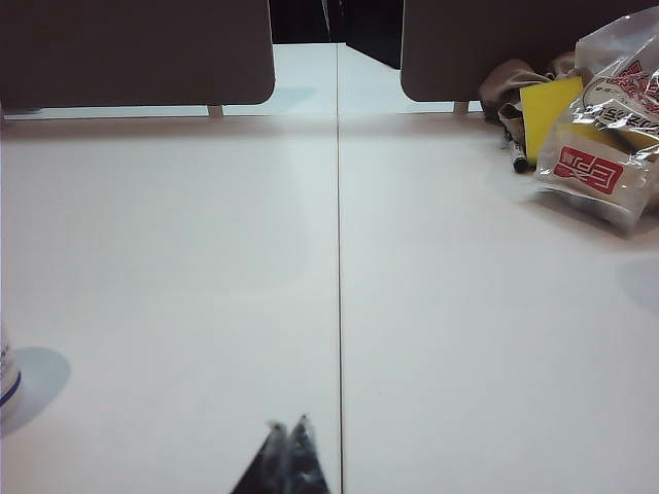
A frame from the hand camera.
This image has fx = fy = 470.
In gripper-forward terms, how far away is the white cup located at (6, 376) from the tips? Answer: 127 mm
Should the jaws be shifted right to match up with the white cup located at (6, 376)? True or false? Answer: False
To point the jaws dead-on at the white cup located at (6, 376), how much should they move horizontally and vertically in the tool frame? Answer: Left: 185 mm, down: 126 mm
